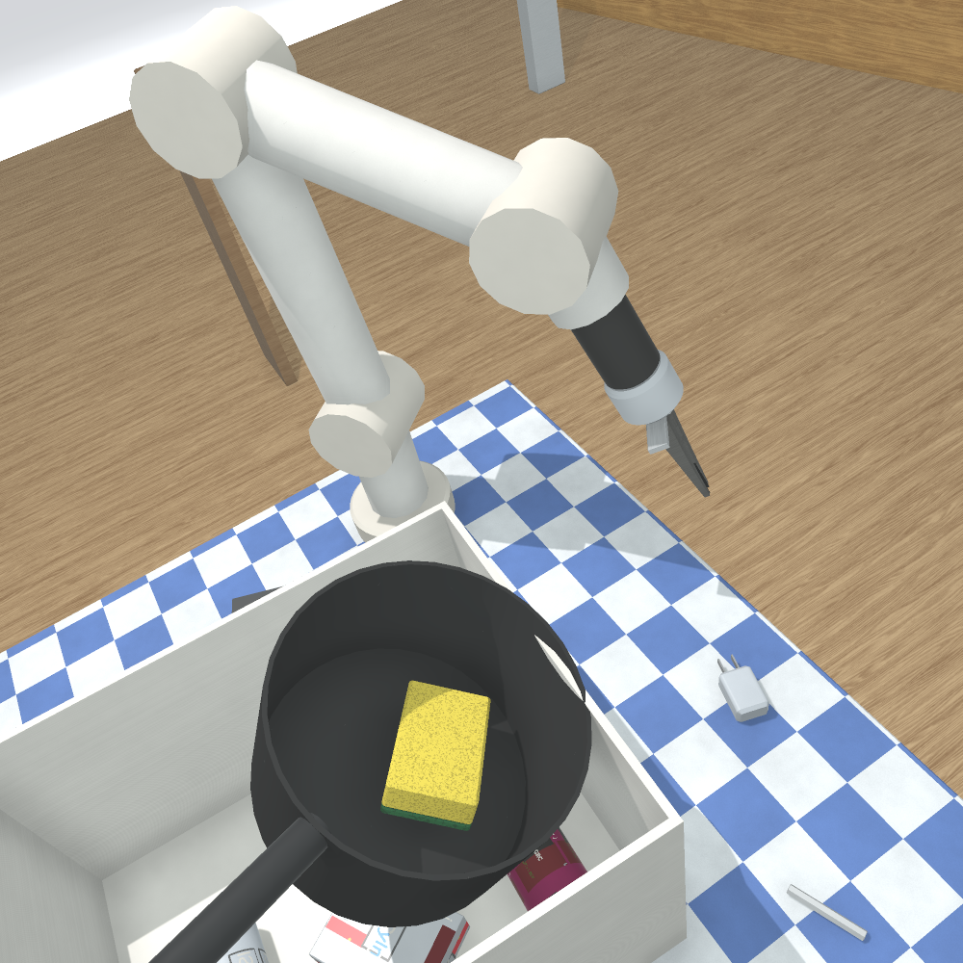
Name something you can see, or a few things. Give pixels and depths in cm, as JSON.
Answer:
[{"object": "pot", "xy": [351, 741], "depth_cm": 60.3}, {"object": "sponge", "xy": [438, 756], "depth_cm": 56.4}]

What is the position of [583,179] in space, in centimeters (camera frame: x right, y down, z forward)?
(7.0, -20.8, 59.8)

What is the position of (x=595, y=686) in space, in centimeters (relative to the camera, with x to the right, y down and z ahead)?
(10.4, 18.7, 79.6)

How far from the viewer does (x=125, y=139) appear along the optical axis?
13.135 feet

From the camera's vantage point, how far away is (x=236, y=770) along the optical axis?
751 mm

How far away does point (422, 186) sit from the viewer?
1.978 feet

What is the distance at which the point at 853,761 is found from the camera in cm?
70.9

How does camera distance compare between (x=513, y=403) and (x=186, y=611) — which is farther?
(x=513, y=403)

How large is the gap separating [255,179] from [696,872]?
631mm

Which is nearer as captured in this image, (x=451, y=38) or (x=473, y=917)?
(x=473, y=917)

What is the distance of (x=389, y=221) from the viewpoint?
305.5 cm

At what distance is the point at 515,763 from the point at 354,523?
392 mm

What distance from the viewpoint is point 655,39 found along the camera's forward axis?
3.697 meters

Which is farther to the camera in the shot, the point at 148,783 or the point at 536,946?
the point at 148,783

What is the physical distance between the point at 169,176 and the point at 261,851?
3.488 metres

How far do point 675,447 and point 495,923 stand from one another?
0.408 meters

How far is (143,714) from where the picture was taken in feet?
2.149

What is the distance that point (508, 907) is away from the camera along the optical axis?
2.221 ft
